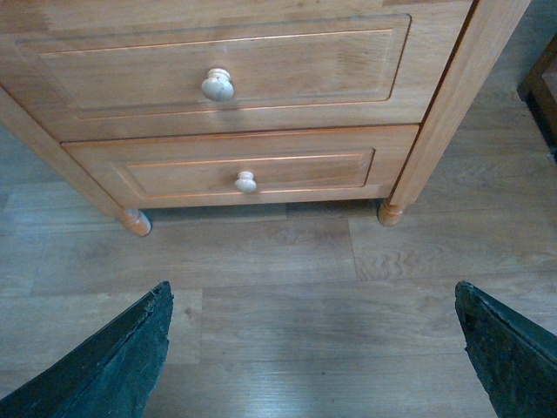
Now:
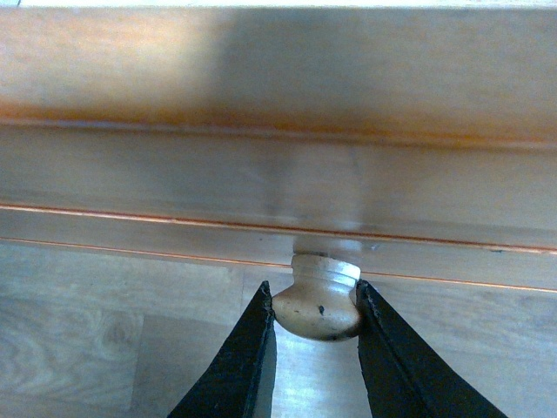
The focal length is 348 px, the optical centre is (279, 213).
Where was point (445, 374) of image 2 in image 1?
on the gripper
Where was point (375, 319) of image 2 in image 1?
on the gripper
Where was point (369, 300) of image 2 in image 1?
on the gripper
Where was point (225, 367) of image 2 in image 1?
on the gripper
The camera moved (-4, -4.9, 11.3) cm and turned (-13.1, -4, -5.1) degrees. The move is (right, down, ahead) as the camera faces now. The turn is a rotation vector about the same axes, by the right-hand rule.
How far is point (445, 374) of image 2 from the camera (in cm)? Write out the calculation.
Match in image 1: it moves with the camera, so can't triangulate
Depth ≈ 6.6 cm
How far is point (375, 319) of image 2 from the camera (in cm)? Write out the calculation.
Match in image 1: it moves with the camera, so can't triangulate
Depth ≈ 7.9 cm
